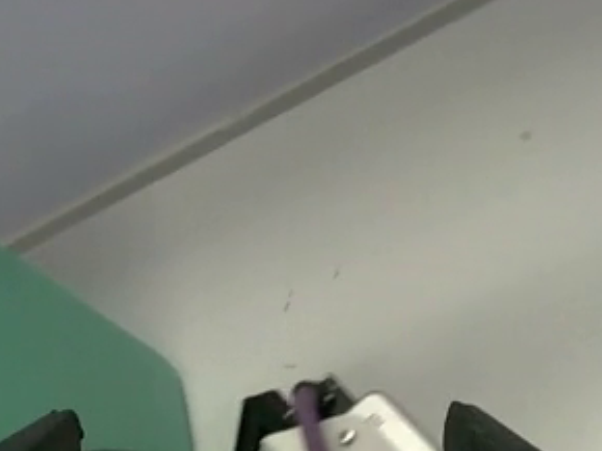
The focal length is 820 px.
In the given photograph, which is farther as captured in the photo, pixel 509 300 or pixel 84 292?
pixel 84 292

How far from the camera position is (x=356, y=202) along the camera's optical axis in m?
0.631

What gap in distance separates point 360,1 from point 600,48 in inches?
7.86

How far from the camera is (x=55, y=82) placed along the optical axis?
2.358 feet

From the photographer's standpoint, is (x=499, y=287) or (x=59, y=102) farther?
(x=59, y=102)

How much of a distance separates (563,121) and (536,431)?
219 mm

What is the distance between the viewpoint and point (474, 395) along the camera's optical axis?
19.79 inches

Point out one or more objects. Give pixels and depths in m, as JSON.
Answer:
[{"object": "bin", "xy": [17, 377], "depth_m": 0.452}]

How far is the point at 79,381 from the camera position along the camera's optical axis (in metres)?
0.501

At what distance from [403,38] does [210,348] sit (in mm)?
296

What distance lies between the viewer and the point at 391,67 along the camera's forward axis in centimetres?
68.4

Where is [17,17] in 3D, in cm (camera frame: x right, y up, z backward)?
(-22.4, 16.2, -66.4)

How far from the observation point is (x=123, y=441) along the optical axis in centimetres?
51.6

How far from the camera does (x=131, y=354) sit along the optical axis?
0.577m

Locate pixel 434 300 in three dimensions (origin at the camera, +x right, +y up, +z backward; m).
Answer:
(0.090, -0.051, -0.553)

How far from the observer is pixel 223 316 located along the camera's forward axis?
64.3 centimetres

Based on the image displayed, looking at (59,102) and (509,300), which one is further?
(59,102)

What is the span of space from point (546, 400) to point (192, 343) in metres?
0.287
